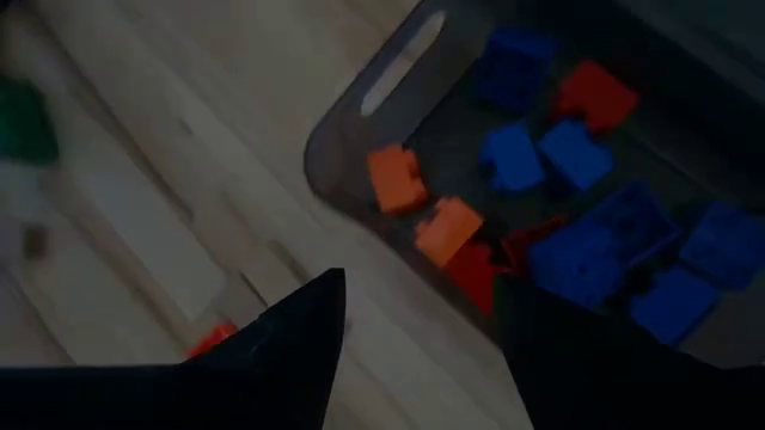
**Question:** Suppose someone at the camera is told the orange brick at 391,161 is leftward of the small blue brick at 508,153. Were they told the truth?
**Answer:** yes

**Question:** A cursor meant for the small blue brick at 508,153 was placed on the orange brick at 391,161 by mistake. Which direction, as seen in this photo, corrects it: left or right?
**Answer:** right

